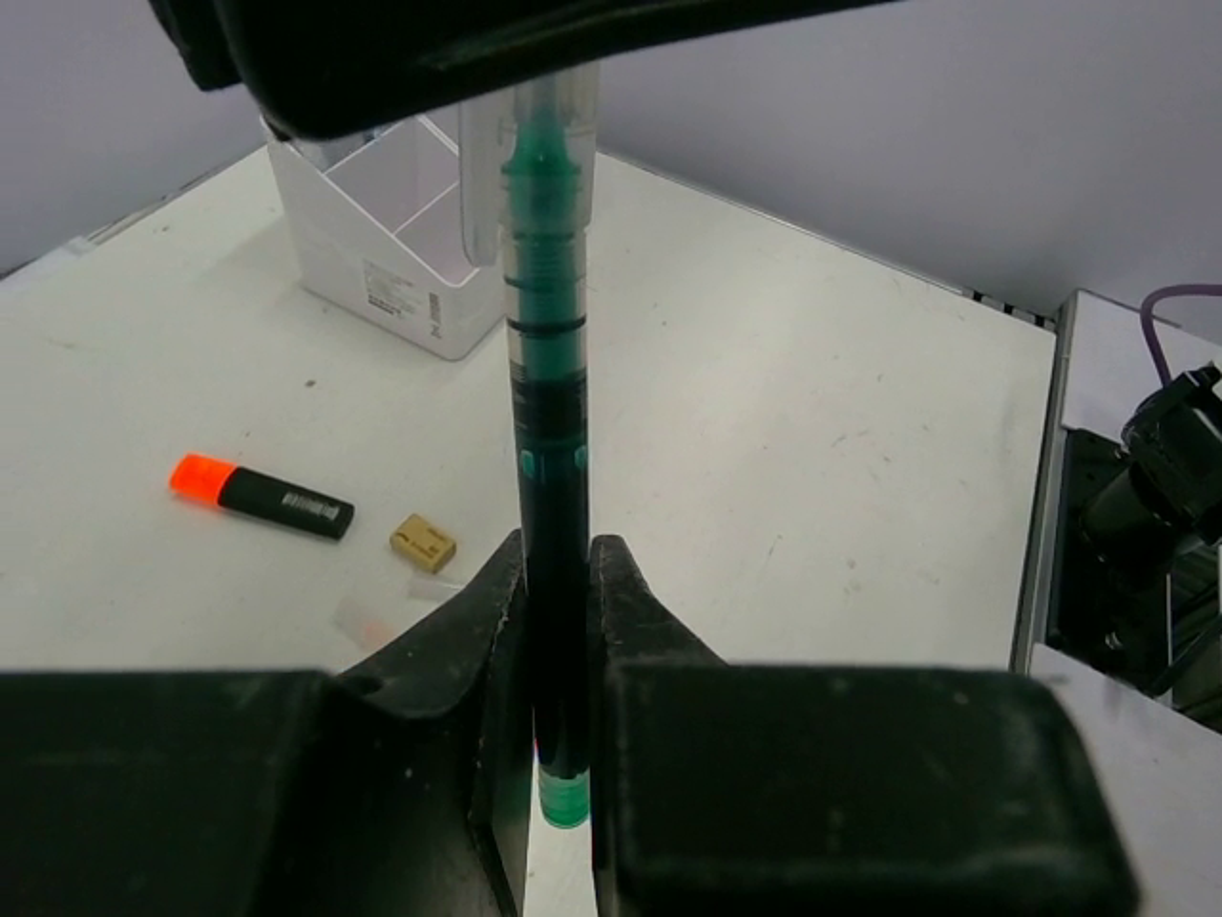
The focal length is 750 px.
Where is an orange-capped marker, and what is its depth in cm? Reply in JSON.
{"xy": [214, 482], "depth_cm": 43.5}
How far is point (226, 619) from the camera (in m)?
0.402
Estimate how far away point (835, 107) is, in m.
0.665
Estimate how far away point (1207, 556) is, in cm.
51.8
